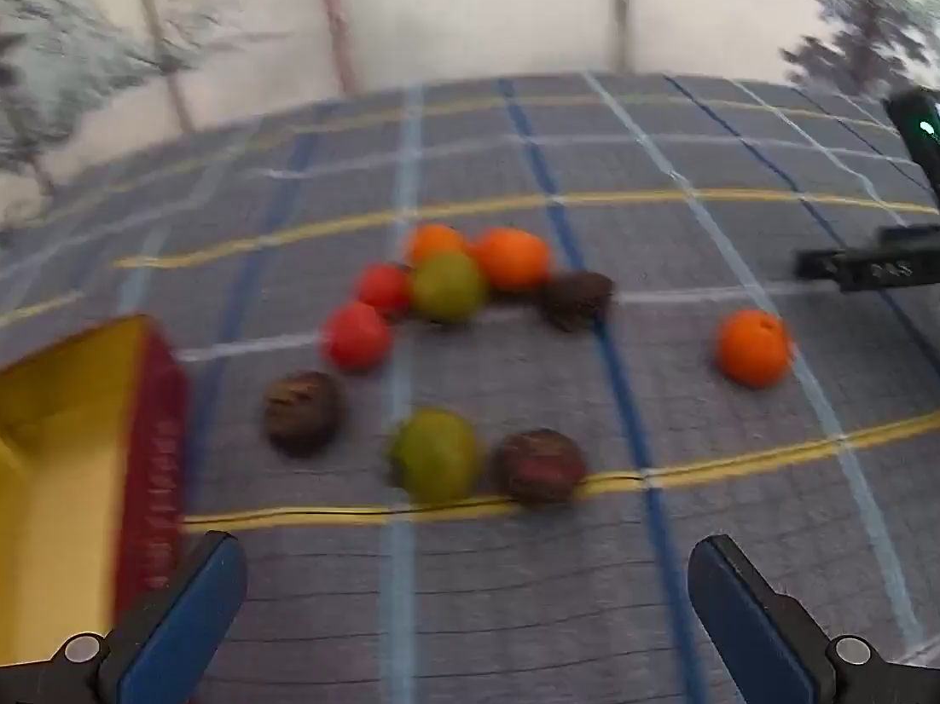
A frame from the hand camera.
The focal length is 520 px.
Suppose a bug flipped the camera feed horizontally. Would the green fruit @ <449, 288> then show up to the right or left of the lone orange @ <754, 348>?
right

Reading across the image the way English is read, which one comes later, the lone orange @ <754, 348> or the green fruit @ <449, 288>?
the lone orange

